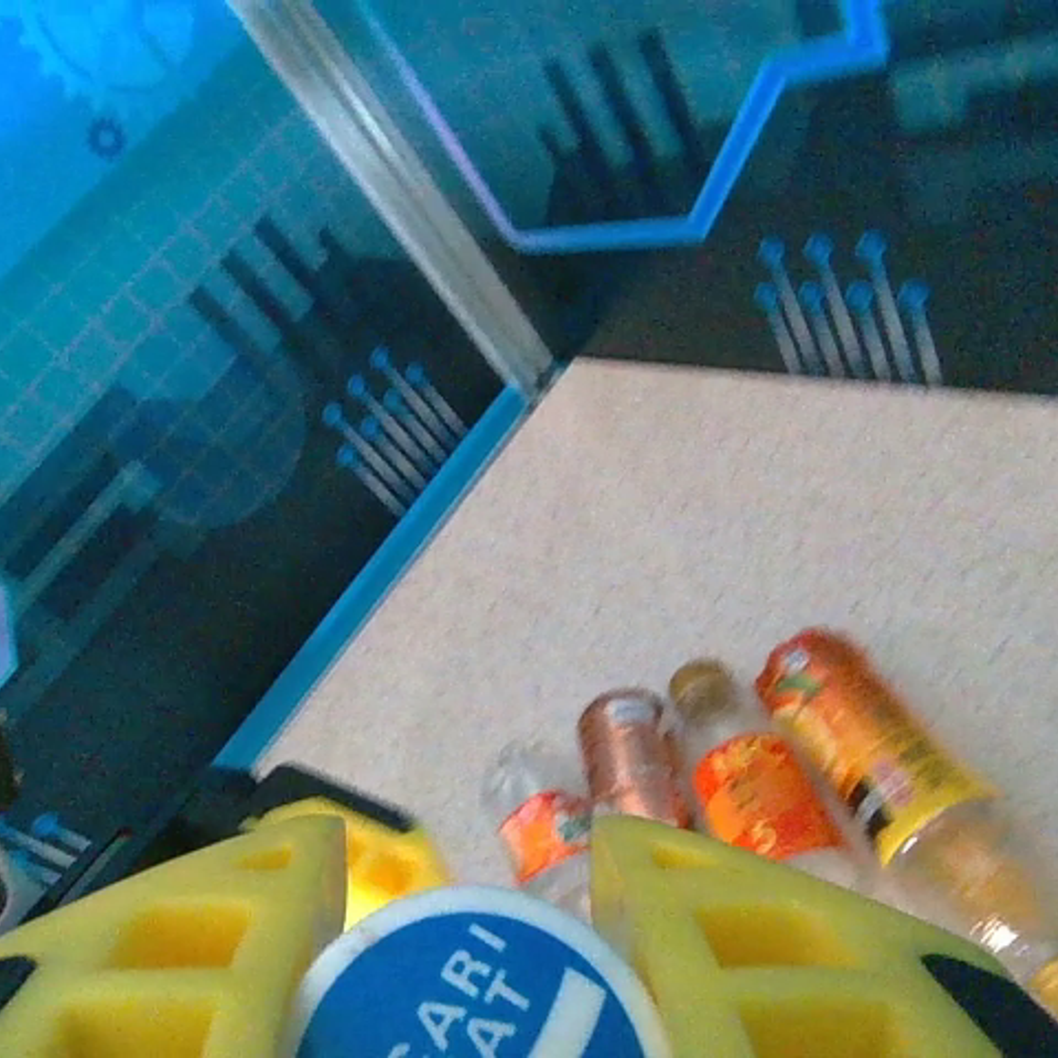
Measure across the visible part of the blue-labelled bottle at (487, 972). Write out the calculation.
True span ≈ 2.4 cm
Edge pixels: (311, 972), (627, 972)
Span in the image = 627 - 311 = 316 px
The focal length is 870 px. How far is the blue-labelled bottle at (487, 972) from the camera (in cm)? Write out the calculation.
Depth = focal length · true span / span in the image = 870 · 2.4 / 316 = 6.6 cm
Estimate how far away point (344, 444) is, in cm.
84.6
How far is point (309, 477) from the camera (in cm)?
83.1
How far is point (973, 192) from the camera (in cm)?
47.5
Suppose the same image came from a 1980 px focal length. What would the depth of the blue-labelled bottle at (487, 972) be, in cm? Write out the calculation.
Depth = focal length · true span / span in the image = 1980 · 2.4 / 316 = 15.0 cm
